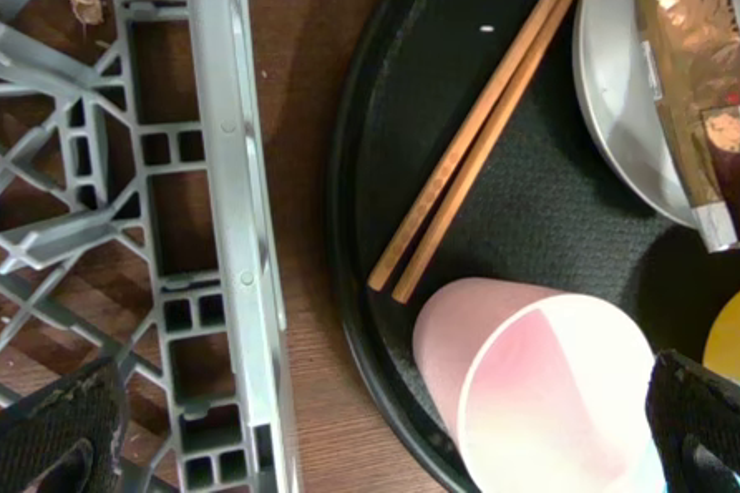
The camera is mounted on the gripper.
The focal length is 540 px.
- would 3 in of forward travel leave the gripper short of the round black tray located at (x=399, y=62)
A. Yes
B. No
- A. Yes
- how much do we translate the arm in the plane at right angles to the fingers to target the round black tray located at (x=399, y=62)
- Right: 0.1 in, up: 0.7 in
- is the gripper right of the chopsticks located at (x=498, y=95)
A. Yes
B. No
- B. No
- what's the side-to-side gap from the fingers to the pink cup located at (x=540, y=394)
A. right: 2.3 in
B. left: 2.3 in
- A. right: 2.3 in
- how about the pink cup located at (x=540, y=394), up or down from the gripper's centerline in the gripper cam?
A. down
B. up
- A. down
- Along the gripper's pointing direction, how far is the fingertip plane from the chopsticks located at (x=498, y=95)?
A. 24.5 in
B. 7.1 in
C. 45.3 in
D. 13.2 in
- B. 7.1 in
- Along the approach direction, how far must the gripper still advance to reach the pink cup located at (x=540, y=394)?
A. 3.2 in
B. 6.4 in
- A. 3.2 in
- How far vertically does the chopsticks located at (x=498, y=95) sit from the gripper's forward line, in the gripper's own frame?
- Up: 0.1 in
